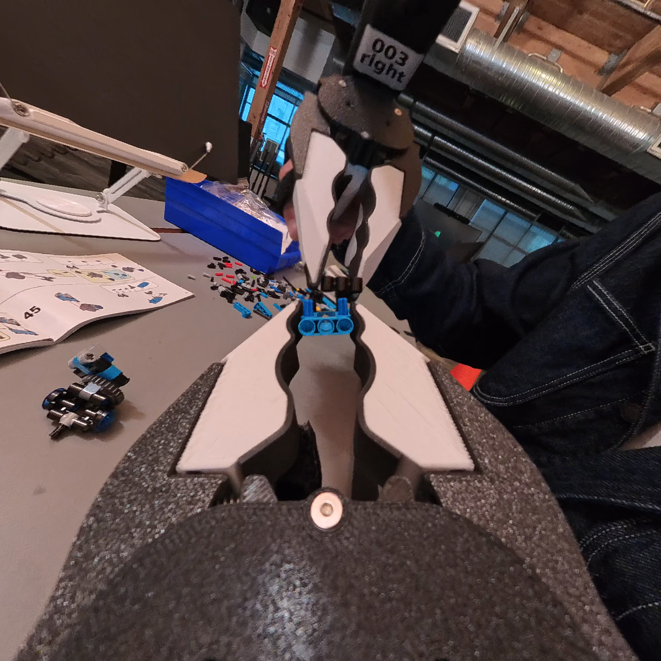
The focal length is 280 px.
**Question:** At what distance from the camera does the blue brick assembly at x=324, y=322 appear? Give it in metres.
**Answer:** The camera is 0.119 metres from the blue brick assembly at x=324, y=322.

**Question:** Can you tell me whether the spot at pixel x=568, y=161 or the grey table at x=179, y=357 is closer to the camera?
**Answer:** The nearer one is the grey table at x=179, y=357.

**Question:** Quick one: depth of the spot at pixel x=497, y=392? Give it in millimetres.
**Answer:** The depth is 313 millimetres.

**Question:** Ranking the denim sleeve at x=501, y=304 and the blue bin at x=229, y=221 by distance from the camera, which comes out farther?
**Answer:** The blue bin is deeper.

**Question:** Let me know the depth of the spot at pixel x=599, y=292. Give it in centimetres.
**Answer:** It's 26.7 centimetres away.

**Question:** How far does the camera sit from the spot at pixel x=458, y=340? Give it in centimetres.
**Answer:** 38.9 centimetres or so.

